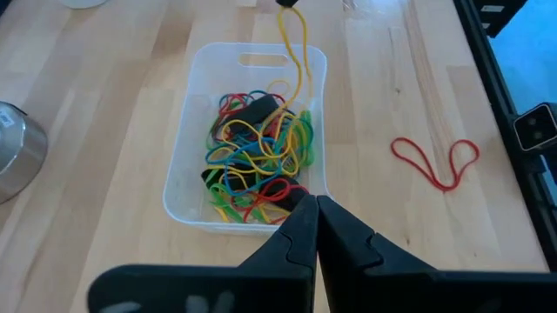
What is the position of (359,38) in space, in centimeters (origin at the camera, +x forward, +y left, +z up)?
(42.4, -11.8, 18.3)

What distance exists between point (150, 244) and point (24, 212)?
14.3cm

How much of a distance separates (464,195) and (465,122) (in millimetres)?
104

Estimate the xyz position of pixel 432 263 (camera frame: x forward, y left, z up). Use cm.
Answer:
(28.6, -15.4, -10.6)

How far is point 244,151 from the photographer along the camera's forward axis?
29.3cm

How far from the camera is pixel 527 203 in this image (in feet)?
1.050

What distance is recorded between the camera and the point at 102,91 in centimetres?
36.8

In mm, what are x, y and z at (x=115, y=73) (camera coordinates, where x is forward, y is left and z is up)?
(382, 227, 118)

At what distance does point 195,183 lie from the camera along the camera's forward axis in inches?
12.41

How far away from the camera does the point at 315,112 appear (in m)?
0.363

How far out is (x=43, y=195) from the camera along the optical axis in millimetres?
305

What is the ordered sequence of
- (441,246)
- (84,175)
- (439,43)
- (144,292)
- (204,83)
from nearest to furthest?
(144,292) → (441,246) → (84,175) → (204,83) → (439,43)

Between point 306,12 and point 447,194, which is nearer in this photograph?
point 447,194

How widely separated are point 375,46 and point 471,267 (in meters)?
0.314

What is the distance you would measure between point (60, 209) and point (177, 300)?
34.6cm

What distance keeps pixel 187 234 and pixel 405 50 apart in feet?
1.279

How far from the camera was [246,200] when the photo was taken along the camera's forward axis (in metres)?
0.284

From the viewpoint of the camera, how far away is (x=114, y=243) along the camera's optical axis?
285 mm

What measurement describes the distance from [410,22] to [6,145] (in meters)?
0.556

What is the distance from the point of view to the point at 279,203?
29.0cm

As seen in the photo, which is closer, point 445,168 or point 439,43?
point 445,168

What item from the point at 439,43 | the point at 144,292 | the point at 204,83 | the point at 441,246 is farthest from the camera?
the point at 439,43

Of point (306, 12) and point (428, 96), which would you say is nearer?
point (428, 96)
